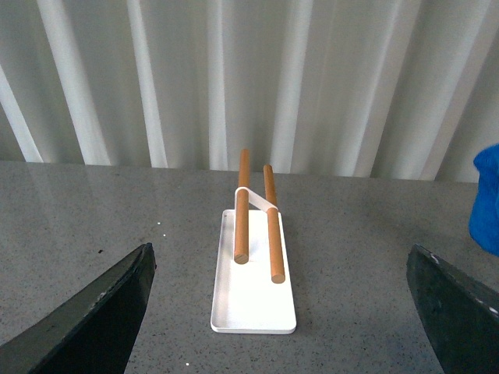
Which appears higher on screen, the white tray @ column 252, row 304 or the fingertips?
the fingertips

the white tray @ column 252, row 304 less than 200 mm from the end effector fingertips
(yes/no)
no

